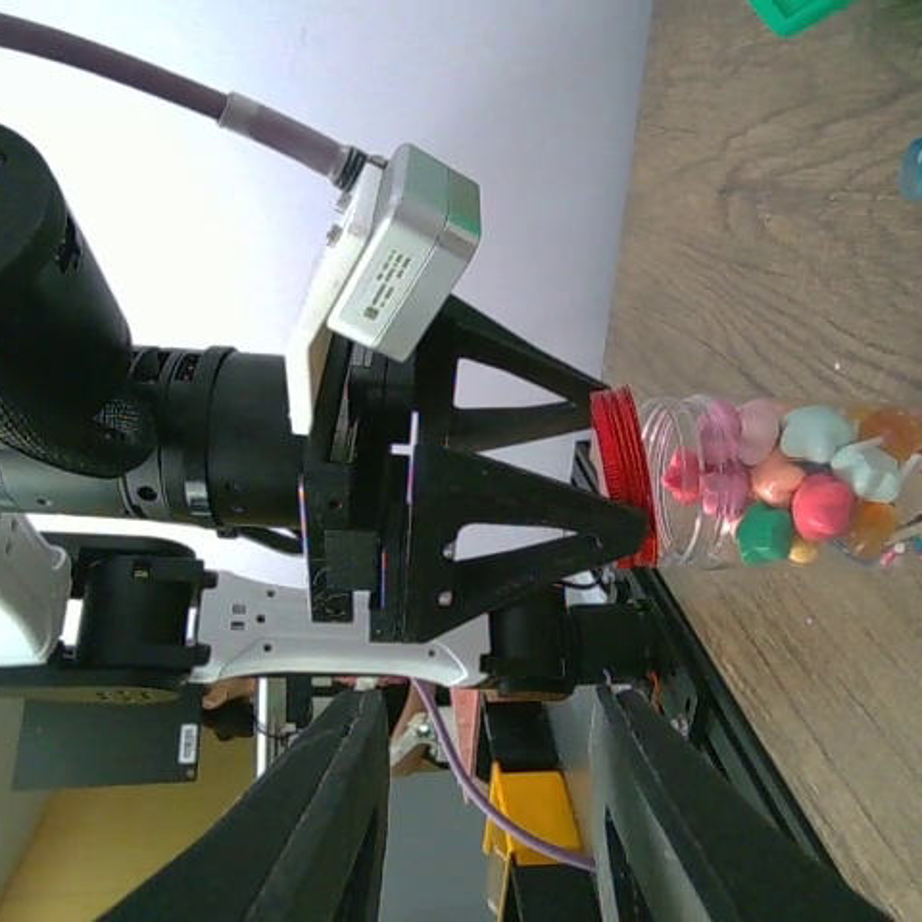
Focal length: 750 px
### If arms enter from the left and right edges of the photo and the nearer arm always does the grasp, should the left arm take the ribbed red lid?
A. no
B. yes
A.

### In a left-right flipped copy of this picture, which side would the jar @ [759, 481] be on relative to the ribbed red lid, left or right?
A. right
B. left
B.

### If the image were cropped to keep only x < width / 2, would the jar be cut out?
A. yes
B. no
A.

